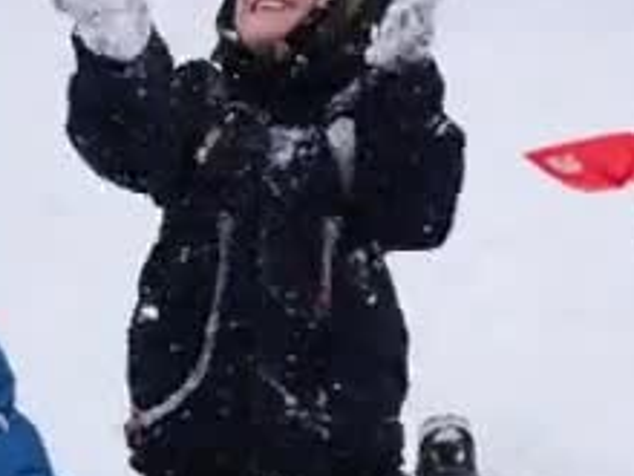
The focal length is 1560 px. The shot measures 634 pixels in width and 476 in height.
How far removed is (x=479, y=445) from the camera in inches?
153

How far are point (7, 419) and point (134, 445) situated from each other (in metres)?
0.83

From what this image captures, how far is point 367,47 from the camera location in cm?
309

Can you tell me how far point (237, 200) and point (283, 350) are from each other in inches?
11.9

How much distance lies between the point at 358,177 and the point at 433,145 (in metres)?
0.16

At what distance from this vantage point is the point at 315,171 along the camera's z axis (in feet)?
9.76

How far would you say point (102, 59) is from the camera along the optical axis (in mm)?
2899

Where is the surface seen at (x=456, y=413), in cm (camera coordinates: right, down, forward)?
(37, 46, 408)

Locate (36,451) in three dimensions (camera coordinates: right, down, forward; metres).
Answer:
(-0.41, 0.31, 2.29)

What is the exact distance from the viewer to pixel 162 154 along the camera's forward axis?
2.98m

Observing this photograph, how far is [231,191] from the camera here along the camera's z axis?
3.00 m

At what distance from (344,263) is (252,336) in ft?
0.75

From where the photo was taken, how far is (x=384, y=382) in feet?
10.0

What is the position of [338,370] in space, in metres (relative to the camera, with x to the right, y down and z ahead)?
(0.04, 0.26, 3.02)

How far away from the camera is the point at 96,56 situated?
2901 mm

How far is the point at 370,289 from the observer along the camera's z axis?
3061mm
